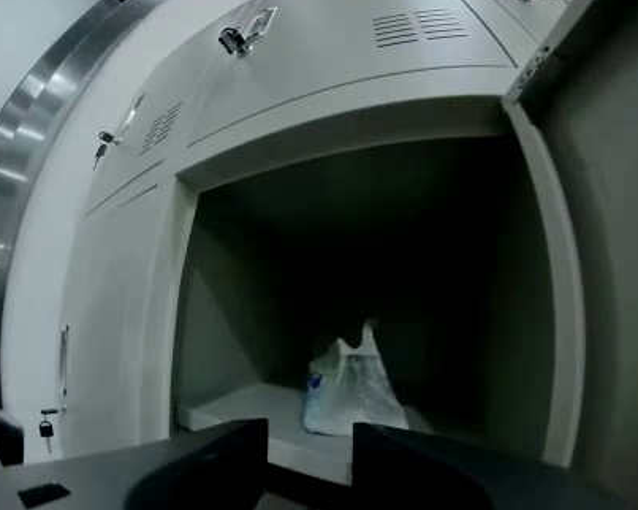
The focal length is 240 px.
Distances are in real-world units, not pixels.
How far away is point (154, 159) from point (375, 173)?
0.762 ft

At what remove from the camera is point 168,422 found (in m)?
0.145

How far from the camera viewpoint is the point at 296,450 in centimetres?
13.1

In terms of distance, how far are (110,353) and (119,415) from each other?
0.058 m

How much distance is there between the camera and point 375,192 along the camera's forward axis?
22.0 cm

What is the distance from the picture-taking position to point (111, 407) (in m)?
0.147

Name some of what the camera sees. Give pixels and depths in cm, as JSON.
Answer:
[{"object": "bag", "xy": [356, 385], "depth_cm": 17.2}]

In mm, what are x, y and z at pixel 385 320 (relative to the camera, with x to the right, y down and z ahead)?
(136, 130, 463)

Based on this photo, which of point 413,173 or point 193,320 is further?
point 193,320

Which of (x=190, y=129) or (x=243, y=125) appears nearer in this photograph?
(x=243, y=125)

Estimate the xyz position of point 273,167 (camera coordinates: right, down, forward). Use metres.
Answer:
(-0.034, -0.066, 0.179)

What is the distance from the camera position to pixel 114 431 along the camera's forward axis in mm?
137

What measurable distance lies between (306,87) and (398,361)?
452 millimetres

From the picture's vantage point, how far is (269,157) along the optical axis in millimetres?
174

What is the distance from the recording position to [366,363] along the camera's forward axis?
176 millimetres

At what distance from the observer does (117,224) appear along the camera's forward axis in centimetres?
22.9

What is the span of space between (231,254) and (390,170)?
20.7 centimetres

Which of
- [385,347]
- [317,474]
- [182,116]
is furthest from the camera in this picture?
[385,347]
